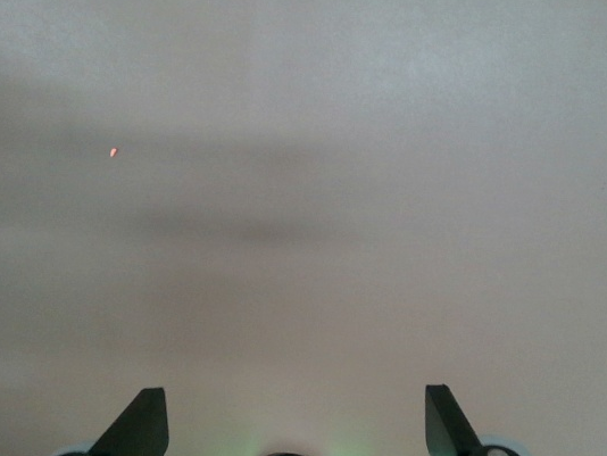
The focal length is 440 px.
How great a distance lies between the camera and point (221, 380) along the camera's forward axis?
691mm

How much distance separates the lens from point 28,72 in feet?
1.900

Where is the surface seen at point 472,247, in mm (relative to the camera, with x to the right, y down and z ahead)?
(232, 27, 592)

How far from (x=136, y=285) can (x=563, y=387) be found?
25.89 inches

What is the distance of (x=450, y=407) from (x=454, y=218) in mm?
487

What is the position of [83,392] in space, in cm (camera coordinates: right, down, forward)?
(-35.5, 26.7, 72.1)

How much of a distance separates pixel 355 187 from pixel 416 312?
205mm

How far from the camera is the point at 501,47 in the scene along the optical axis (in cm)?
51.6

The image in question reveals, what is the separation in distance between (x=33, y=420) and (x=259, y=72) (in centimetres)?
67.7

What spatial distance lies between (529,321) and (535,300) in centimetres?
3.3

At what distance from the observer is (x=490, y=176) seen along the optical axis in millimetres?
562

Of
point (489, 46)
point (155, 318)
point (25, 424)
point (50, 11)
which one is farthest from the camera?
point (25, 424)

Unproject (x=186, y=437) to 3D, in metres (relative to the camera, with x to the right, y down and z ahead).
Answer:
(-0.192, 0.347, 0.731)

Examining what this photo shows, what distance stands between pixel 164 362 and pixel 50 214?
0.896 ft

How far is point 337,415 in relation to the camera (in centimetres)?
69.2

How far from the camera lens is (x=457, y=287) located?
61.0 centimetres

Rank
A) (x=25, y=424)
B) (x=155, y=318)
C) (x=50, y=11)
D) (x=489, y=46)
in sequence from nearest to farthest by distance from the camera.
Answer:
(x=489, y=46) → (x=50, y=11) → (x=155, y=318) → (x=25, y=424)

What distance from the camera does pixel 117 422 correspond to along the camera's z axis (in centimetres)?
12.8

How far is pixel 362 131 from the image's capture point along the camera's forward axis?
56.1 cm

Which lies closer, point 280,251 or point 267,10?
point 267,10

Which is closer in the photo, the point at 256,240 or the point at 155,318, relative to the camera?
the point at 256,240

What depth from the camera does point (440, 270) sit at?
605 millimetres

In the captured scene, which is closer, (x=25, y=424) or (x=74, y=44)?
(x=74, y=44)
